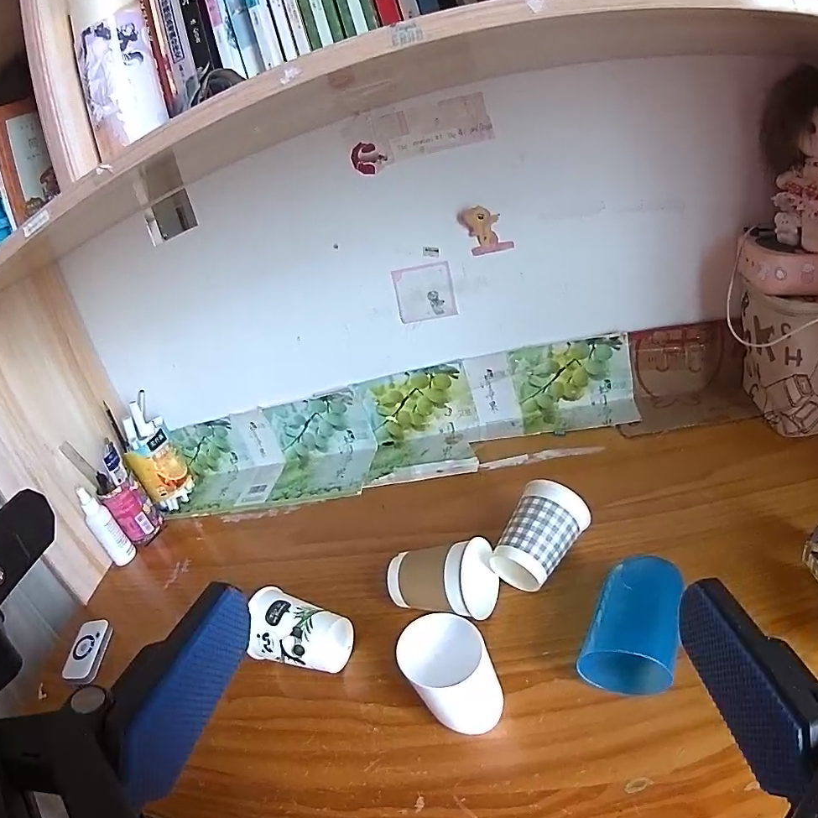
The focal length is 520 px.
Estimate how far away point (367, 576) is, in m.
0.53
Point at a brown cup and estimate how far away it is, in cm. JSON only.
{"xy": [440, 581], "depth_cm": 42.2}
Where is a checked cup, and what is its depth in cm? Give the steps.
Location: (541, 533)
Edges: (514, 587), (568, 487)
Size in pixels = √((568 - 514)² + (587 - 487)²) = 114 px
True size ≈ 10.3 cm
Depth = focal length · true size / size in pixels = 520 · 10.3 / 114 = 47.0 cm
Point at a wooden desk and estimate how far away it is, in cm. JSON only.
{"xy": [376, 766], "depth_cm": 34.0}
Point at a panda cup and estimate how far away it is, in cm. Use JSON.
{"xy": [298, 640], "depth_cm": 40.3}
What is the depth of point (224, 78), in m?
0.28
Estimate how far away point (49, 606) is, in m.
0.57
